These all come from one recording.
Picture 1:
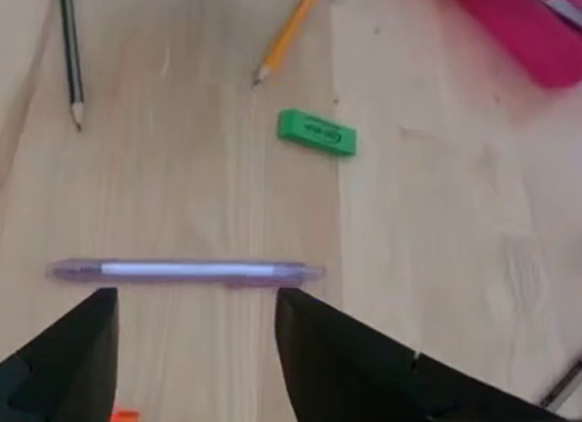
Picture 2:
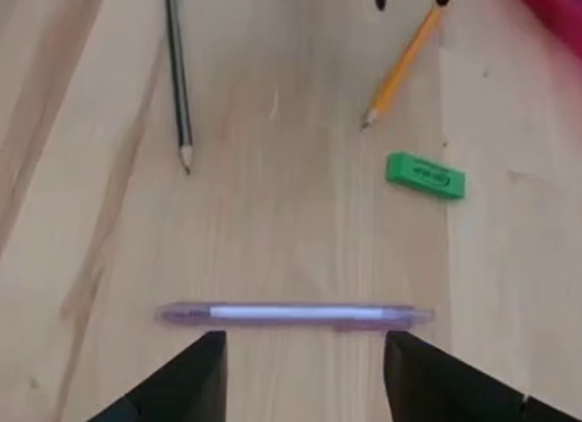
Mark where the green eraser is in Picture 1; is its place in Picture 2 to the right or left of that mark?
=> right
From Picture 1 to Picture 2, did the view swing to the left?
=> yes
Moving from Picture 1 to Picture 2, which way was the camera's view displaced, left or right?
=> left
